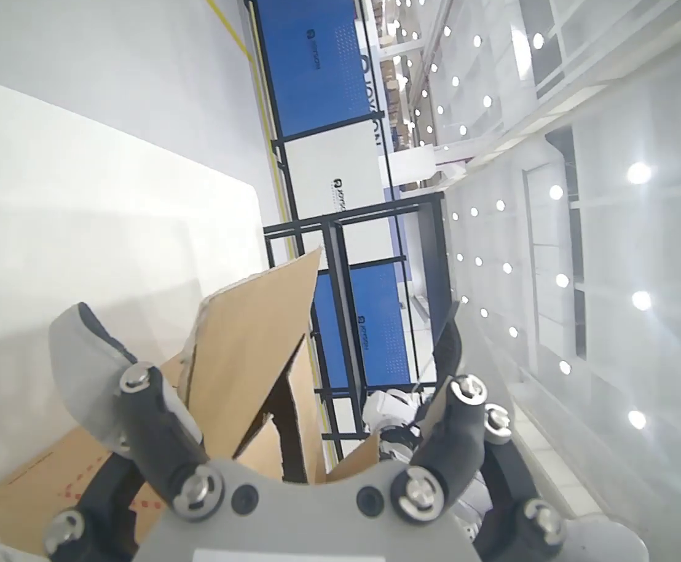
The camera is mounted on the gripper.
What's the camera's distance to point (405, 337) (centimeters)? 321.6
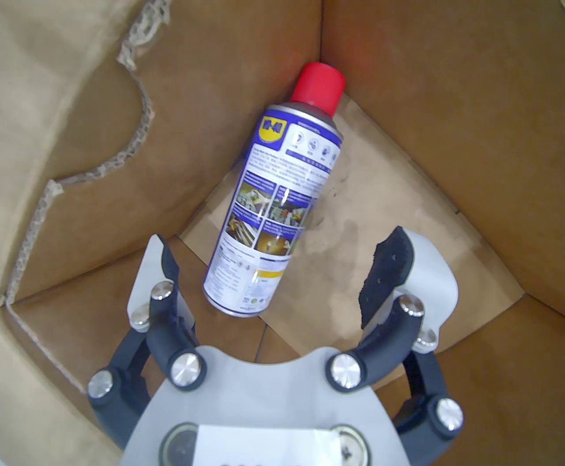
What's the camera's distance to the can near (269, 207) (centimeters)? 14.5
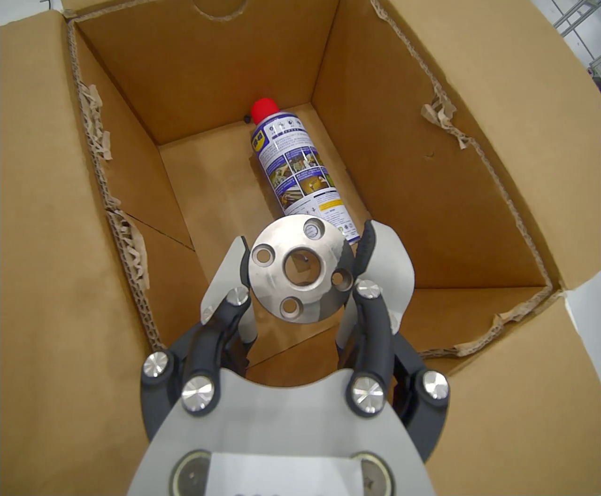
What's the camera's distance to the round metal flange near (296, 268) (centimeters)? 25.7
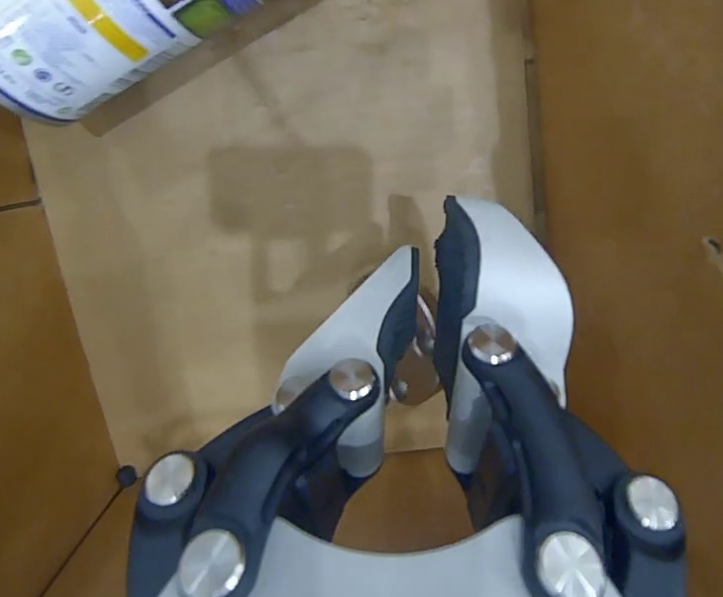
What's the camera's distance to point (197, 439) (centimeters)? 24.8
